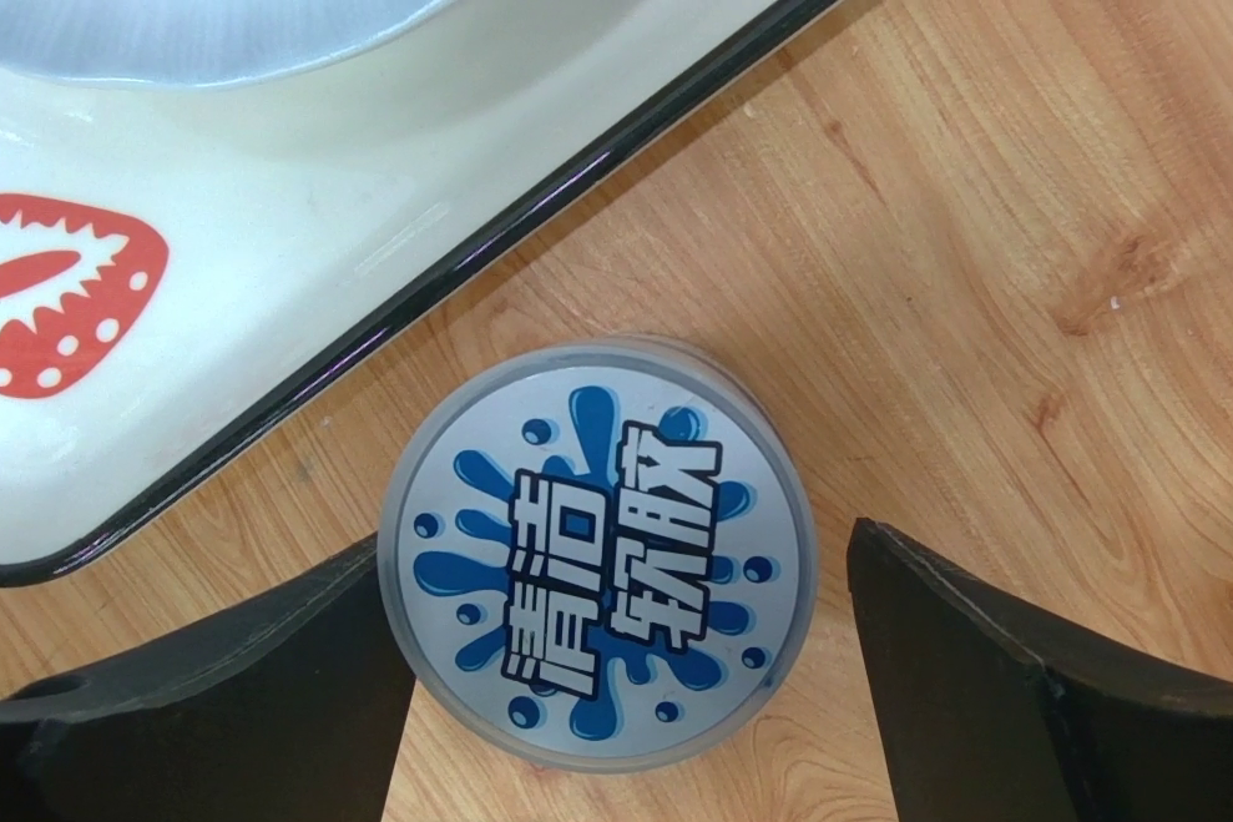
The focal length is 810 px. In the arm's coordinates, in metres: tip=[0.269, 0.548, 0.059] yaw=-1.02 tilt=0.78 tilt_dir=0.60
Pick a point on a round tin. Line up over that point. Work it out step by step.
Round tin: pixel (599, 580)
Where the gripper would land: (638, 538)
Gap right in the picture ≈ -0.003 m
Gap up in the picture ≈ 0.002 m
Picture right, in the arm's axes = (cos(yaw), sin(yaw)) = (cos(-1.02), sin(-1.02)) = (0.523, -0.852)
Picture up, in the arm's axes = (-sin(yaw), cos(yaw)) = (0.852, 0.523)
Move = gap right · picture right + gap up · picture up = -0.003 · (0.523, -0.852) + 0.002 · (0.852, 0.523) = (0.000, 0.004) m
Goal = tip + move = (0.269, 0.548) + (0.000, 0.004) = (0.269, 0.552) m
Length of the move = √(0.000² + 0.004²) = 0.004 m
Lined up before moving (within 0.02 m)? 0.004 < 0.02, so yes
